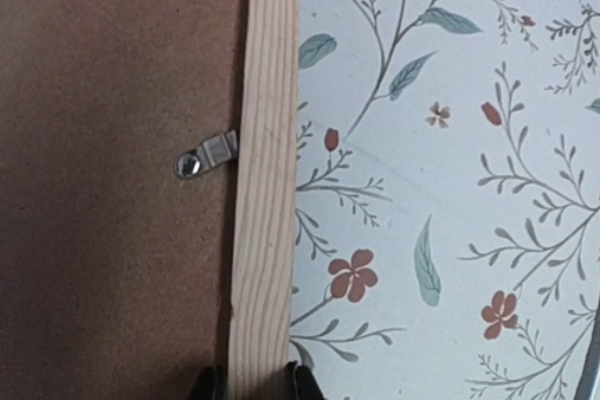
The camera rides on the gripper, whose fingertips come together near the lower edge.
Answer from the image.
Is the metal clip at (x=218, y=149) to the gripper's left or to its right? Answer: left
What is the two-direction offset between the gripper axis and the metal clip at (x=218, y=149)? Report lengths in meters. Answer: 0.010 to the left, 0.045 up
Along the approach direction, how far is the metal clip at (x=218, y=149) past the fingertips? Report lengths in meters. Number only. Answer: 0.045
